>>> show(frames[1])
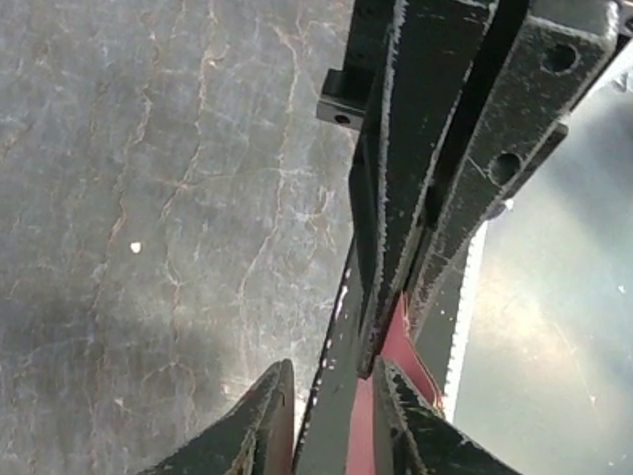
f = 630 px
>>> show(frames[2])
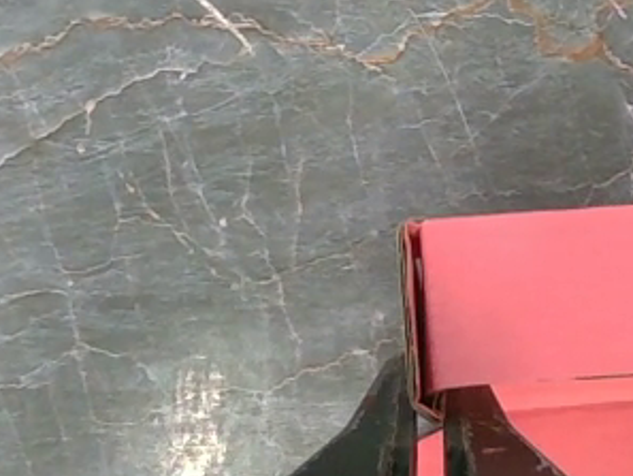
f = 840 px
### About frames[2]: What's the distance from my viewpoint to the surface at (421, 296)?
11.2 cm

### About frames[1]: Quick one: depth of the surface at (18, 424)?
34.5 cm

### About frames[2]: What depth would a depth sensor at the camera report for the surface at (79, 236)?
19.8 cm

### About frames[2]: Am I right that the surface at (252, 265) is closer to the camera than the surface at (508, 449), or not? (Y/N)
N

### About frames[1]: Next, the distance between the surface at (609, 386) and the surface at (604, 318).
7.0 cm

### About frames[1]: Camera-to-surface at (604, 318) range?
63.6 cm

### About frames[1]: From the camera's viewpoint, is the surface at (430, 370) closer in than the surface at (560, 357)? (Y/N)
Y

